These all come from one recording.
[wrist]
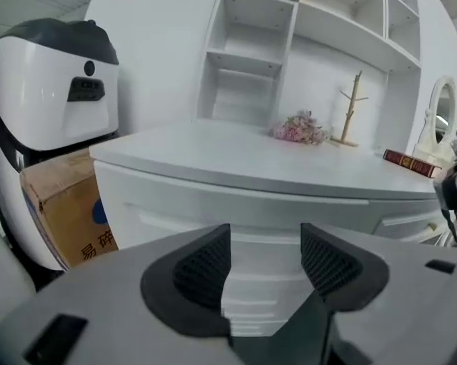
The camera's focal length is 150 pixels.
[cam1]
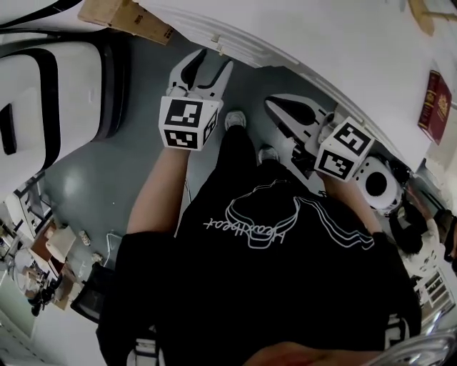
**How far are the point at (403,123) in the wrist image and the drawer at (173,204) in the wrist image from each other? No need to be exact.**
100 cm

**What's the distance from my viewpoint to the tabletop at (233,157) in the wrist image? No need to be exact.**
22 cm

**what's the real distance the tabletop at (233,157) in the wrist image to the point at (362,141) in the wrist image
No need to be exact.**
90 cm

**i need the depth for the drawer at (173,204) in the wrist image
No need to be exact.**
19 cm

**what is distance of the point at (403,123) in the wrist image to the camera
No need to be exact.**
40 cm

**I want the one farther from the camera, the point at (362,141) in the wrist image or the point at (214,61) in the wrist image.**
the point at (362,141) in the wrist image

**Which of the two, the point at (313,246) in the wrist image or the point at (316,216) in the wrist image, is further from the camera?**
the point at (316,216) in the wrist image

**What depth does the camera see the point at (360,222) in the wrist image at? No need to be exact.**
17 cm

